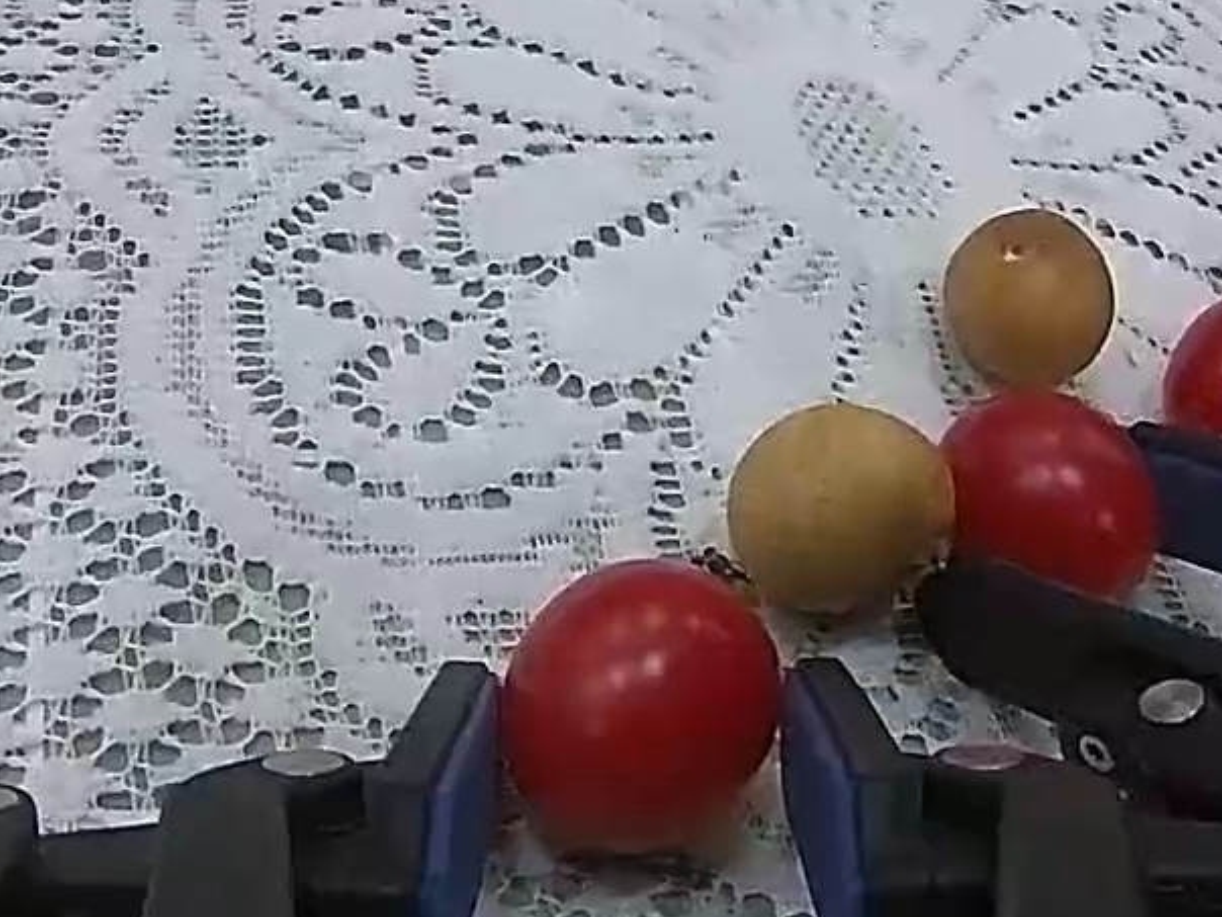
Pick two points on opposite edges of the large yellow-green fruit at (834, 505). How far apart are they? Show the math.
True span ≈ 2.5 cm
Endpoints: (765, 429), (904, 582)
Span in pixels = sqrt((904 - 765)^2 + (582 - 429)^2) = 207 px
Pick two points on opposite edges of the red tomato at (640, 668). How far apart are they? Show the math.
True span ≈ 2.9 cm
Endpoints: (640, 559), (640, 851)
Span in pixels = 851 - 559 = 292 px
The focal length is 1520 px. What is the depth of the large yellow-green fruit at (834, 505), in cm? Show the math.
Distance = focal length * true span / span in pixels = 1520 * 2.5 / 207 = 18.4 cm
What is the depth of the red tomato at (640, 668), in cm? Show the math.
Distance = focal length * true span / span in pixels = 1520 * 2.9 / 292 = 15.1 cm
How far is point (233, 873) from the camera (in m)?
0.09
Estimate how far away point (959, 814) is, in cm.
10.7
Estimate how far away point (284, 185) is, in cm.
21.7
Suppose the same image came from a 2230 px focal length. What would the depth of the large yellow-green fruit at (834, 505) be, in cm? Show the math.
Distance = focal length * true span / span in pixels = 2230 * 2.5 / 207 = 26.9 cm
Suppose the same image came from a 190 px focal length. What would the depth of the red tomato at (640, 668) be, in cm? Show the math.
Distance = focal length * true span / span in pixels = 190 * 2.9 / 292 = 1.9 cm
